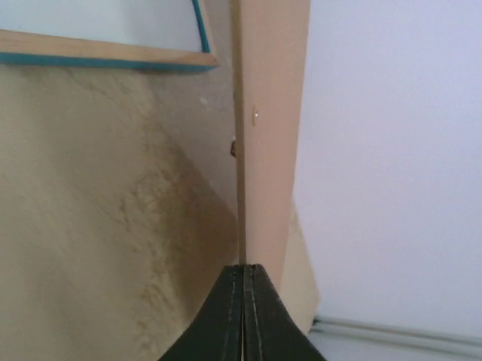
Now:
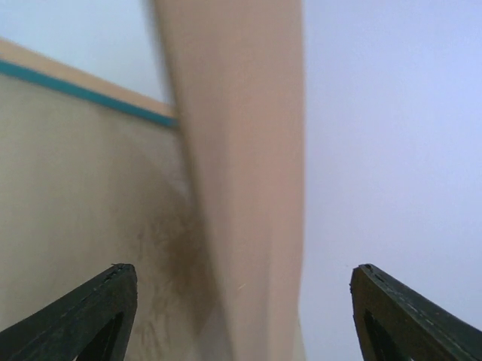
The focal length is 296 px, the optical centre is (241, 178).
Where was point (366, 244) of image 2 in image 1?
[365, 154]
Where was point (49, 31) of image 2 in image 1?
out of view
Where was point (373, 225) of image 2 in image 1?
[373, 133]
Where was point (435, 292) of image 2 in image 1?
[434, 194]
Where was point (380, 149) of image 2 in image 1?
[381, 45]
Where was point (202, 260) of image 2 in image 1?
[196, 208]
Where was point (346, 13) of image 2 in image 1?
out of view
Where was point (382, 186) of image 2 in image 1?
[383, 90]
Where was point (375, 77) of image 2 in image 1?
out of view
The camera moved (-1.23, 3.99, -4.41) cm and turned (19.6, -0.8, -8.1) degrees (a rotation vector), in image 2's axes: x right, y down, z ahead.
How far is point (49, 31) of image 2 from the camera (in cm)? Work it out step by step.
In image 1: out of view, so can't triangulate
Depth by eye ~ 23.4 cm
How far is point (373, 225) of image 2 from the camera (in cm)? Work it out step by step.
In image 1: (373, 133)
Lens distortion: small
Without the rotation = (373, 133) rotated by (-19.6, 0.8, 8.1) degrees = (378, 255)
Parallax in y = 255 - 225 = 30 px
Pixels from centre = 255 - 178 = 77 px
Depth = (focal length * move down - pixels from centre * move ahead) / parallax = (296 * 3.99 - 77 * (-4.41)) / 30 = (1181.04 - (-339.57)) / 30 = 1520.61 / 30 = 50.7 cm
